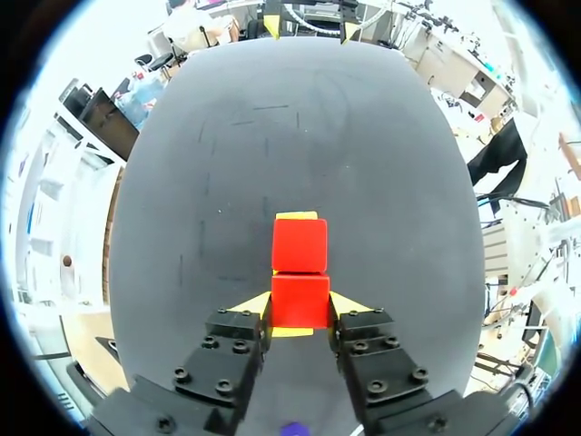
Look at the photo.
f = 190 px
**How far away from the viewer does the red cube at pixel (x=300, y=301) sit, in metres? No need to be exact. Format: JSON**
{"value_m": 0.09}

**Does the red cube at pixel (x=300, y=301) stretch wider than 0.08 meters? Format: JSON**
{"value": false}

